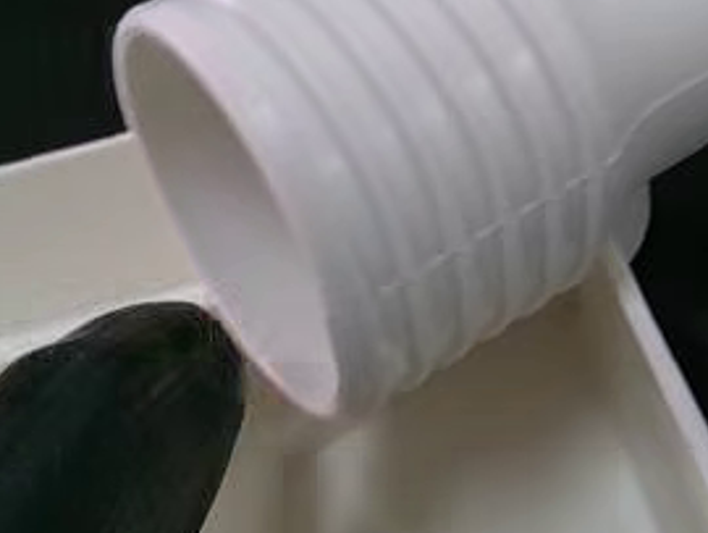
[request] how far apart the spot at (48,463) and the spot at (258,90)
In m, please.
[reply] 0.044 meters.
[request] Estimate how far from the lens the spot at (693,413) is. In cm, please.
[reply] 12.6 centimeters.
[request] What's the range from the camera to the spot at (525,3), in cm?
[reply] 11.2 centimeters.
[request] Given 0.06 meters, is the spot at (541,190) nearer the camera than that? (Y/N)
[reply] N.
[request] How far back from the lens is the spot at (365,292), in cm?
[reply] 11.0 centimeters.
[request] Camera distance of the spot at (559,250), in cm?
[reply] 12.4 centimeters.
